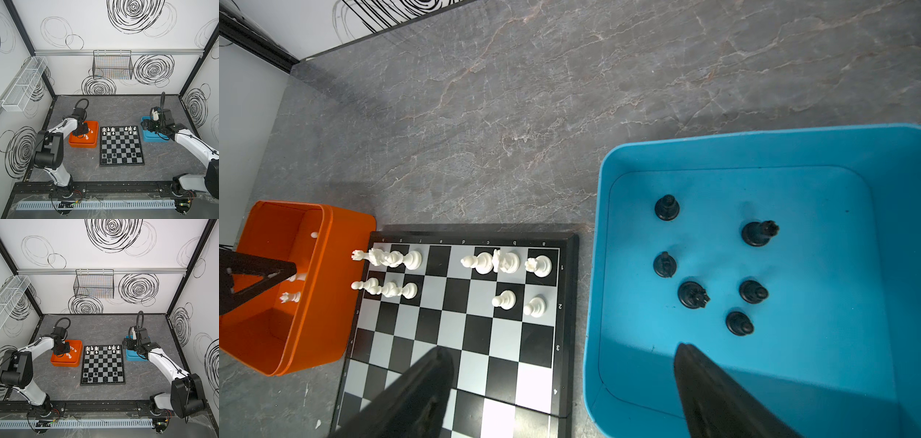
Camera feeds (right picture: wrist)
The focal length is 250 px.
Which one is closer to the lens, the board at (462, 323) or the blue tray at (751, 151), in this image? the blue tray
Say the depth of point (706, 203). 20.5 centimetres
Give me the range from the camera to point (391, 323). 27.6 centimetres
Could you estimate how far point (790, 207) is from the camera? 18.5 centimetres
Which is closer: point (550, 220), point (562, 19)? point (550, 220)
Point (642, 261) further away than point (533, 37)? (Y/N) N
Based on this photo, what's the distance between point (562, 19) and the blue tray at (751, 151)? 26.3 centimetres
